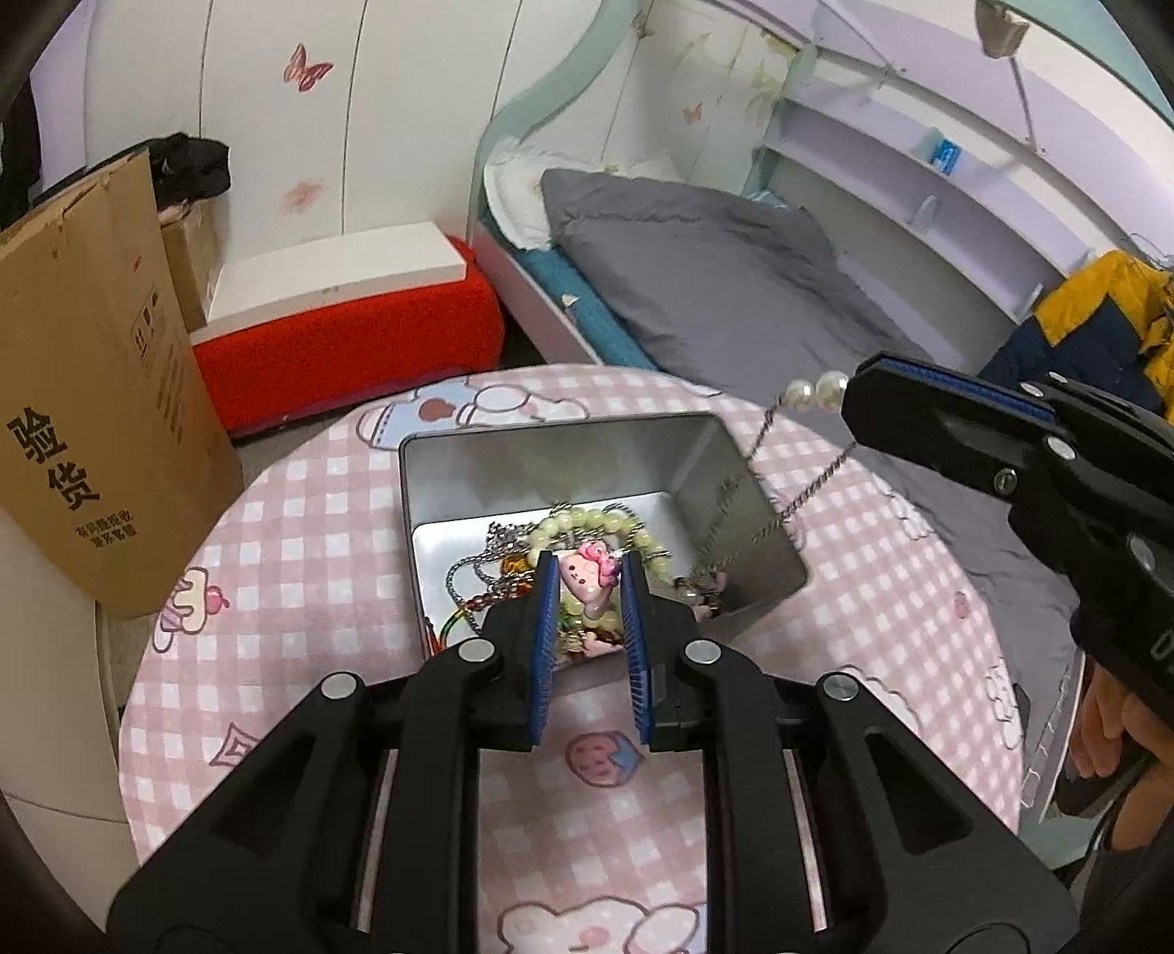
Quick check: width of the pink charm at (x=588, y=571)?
Approx. 15 millimeters.
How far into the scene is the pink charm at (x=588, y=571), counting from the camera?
Approx. 122 millimeters.
